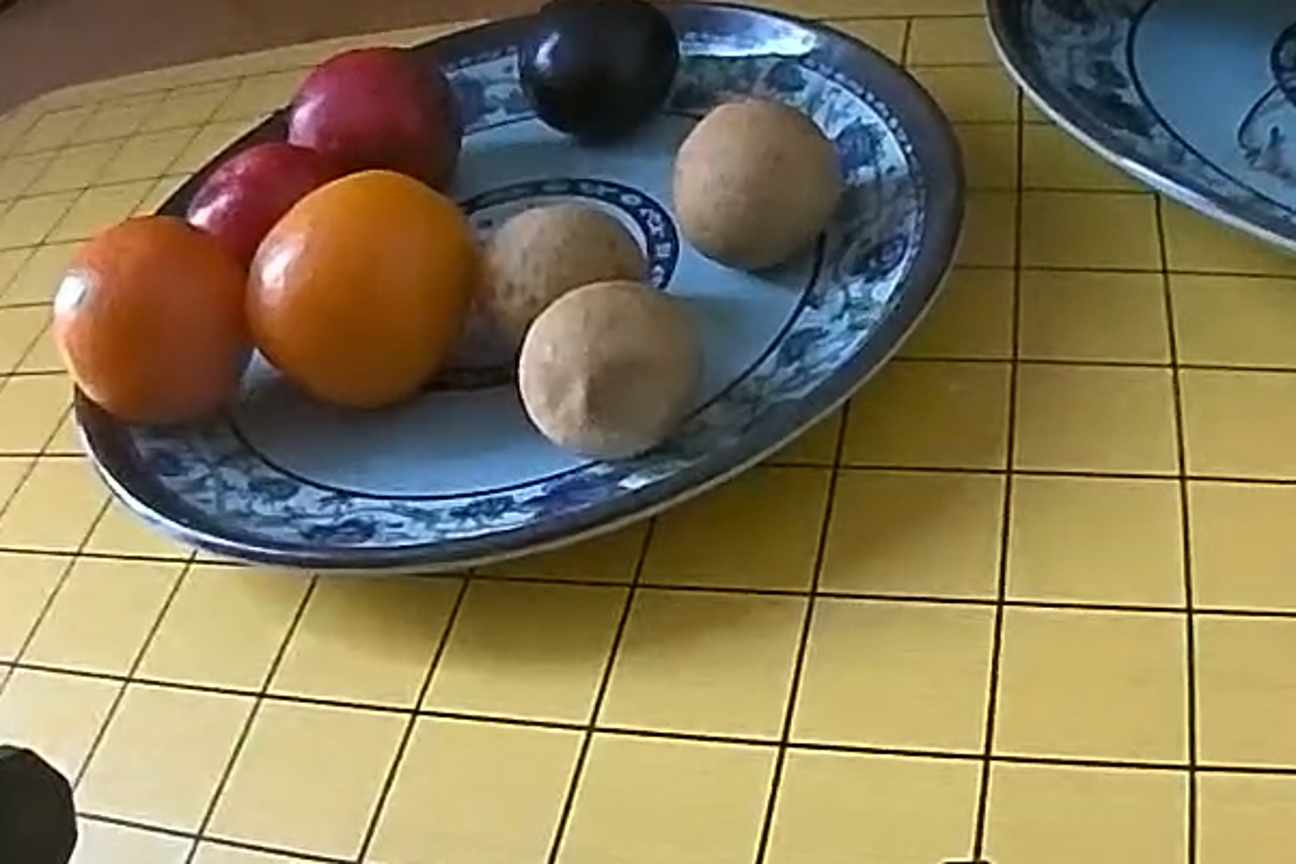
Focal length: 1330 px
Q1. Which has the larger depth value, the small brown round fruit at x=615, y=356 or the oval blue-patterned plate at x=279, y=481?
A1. the oval blue-patterned plate

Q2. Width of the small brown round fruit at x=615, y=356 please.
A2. 2.3 cm

